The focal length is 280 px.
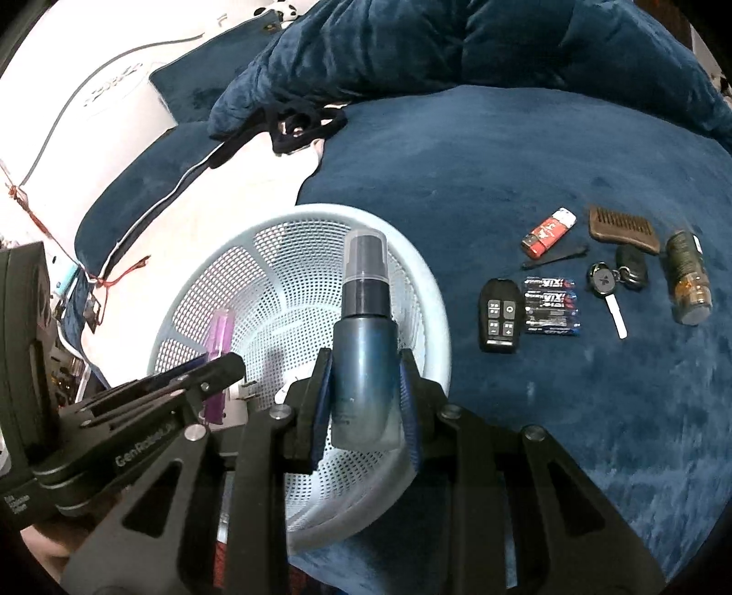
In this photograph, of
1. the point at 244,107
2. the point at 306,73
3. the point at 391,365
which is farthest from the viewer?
the point at 244,107

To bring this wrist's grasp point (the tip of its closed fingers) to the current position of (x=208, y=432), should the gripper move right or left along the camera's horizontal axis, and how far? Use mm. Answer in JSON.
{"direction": "left", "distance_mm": 47}

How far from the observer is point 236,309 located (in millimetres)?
278

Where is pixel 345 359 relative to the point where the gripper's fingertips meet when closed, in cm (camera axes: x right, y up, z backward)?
(-0.8, 1.0, 2.0)

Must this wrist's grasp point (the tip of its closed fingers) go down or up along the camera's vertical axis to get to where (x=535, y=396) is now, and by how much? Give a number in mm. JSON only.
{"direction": "down", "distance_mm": 38}

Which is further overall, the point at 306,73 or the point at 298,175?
the point at 306,73

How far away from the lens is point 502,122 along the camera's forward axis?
354 mm

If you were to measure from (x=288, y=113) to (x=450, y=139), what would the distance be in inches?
15.40

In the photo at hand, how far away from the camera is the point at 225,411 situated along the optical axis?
215mm

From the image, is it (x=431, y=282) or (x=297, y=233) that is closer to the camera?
(x=431, y=282)

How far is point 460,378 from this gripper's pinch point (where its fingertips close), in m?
0.096

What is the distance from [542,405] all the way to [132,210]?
2.897 ft

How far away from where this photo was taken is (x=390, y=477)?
10.8cm

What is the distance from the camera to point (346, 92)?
549 millimetres

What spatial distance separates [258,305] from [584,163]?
0.448 metres

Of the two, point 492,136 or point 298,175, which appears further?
point 298,175

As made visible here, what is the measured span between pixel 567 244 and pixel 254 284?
316 millimetres

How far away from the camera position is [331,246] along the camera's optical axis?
0.237 meters

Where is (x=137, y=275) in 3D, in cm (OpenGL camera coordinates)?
(-45.1, 3.3, -43.2)

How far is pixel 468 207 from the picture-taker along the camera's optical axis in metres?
0.276

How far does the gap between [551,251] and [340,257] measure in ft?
0.638

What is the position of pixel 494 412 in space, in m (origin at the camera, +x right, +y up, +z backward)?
(0.092, -0.084, -0.166)

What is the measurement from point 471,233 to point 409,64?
1.509ft

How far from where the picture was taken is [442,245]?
0.259 m

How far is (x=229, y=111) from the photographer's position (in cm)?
61.5

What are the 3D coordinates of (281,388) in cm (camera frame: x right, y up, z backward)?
(-7.0, -8.4, -22.8)

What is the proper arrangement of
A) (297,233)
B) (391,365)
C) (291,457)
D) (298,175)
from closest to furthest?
(291,457) < (391,365) < (297,233) < (298,175)
